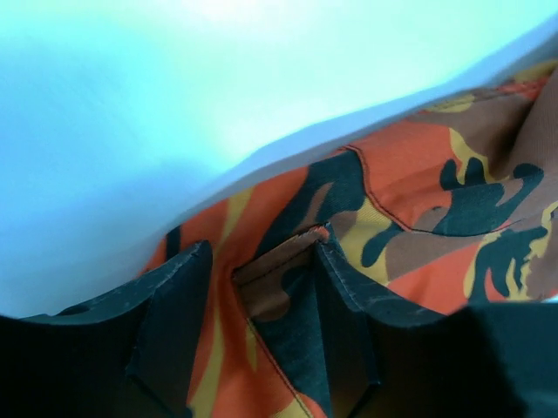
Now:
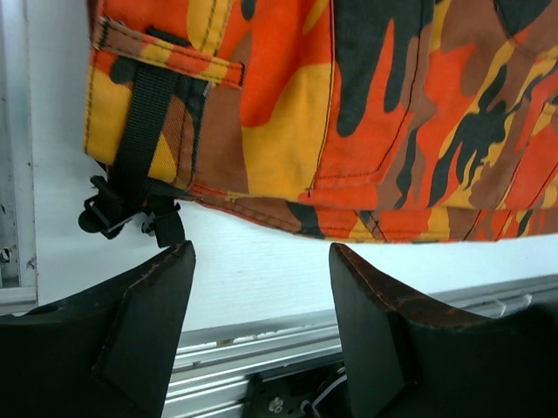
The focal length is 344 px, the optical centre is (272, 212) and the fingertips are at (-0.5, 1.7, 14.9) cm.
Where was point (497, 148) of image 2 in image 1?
[541, 242]
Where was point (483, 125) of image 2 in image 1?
[510, 241]
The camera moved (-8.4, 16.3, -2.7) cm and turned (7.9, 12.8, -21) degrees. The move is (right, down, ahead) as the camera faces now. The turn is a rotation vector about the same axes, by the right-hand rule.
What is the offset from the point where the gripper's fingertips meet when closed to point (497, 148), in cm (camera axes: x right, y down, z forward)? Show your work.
Same point in image 1: (541, 242)
Lens distortion: small
Without the rotation = (541, 242) rotated by (-7.9, -12.8, 21) degrees = (410, 357)
Shift in y = 357 − 148 = 209 px
Pixels from centre = 357 − 212 = 145 px
Depth = (focal length × move down − pixels from centre × move ahead) / shift = (344 × 16.3 − 145 × (-2.7)) / 209 = (5607.2 − (-391.5)) / 209 = 5998.7 / 209 = 28.7 cm
Right of the camera ≈ 19.1 cm
Down from the camera ≈ -5.4 cm
From the fingertips = (right, down, depth) − fingertips = (19.1, -5.4, 28.7) − (-0.5, 1.7, 14.9) = (19.6, -7.1, 13.8) cm
Would the fingertips close on that exact spot? no
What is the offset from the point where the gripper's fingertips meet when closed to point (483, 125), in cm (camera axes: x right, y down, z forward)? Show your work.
Same point in image 1: (510, 241)
Lens distortion: small
Without the rotation = (510, 241) rotated by (-7.9, -12.8, 21) degrees = (386, 347)
Shift in y = 347 − 125 = 222 px
Pixels from centre = 347 − 212 = 135 px
Depth = (focal length × move down − pixels from centre × move ahead) / shift = (344 × 16.3 − 135 × (-2.7)) / 222 = (5607.2 − (-364.5)) / 222 = 5971.7 / 222 = 26.9 cm
Right of the camera ≈ 16.7 cm
Down from the camera ≈ -6.9 cm
From the fingertips = (right, down, depth) − fingertips = (16.7, -6.9, 26.9) − (-0.5, 1.7, 14.9) = (17.2, -8.6, 12.0) cm
Would the fingertips close on that exact spot? no
